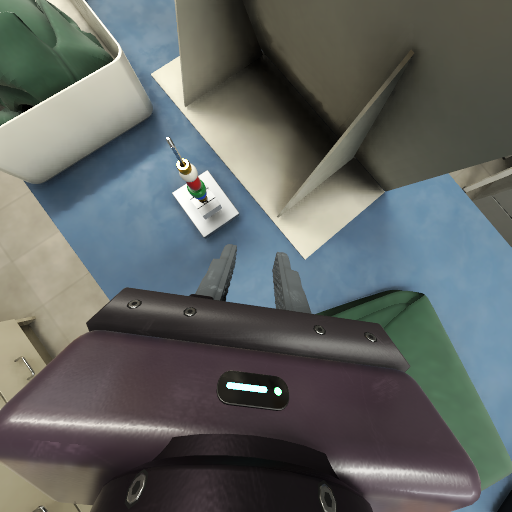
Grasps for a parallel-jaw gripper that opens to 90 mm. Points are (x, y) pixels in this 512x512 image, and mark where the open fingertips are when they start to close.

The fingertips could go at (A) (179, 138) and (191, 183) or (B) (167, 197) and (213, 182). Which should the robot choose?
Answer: A

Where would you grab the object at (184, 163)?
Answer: [[159, 172], [205, 158]]

